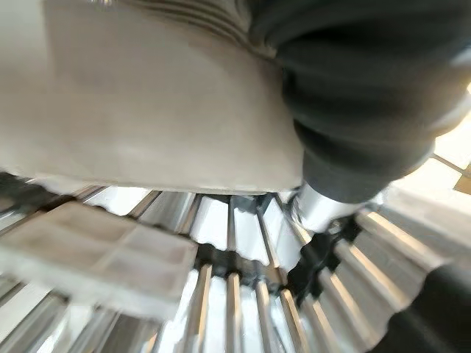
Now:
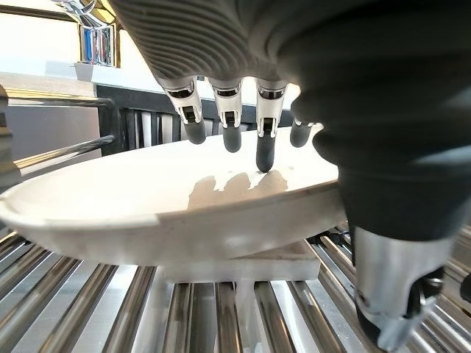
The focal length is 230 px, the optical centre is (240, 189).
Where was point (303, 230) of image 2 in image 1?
moved
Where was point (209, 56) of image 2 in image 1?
moved
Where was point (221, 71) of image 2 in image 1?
moved
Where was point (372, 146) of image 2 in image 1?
on the gripper
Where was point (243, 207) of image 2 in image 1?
moved
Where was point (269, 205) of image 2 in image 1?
moved
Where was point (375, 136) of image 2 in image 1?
on the gripper
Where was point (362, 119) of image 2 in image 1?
on the gripper
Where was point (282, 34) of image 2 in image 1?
on the gripper
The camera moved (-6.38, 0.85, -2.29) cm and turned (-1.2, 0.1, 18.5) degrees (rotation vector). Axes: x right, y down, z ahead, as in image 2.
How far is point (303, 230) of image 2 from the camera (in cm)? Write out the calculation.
Match in image 1: it moved, so can't triangulate
Depth ≈ 7.2 cm
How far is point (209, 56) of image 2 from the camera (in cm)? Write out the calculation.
Match in image 1: it moved, so can't triangulate
Depth ≈ 7.2 cm
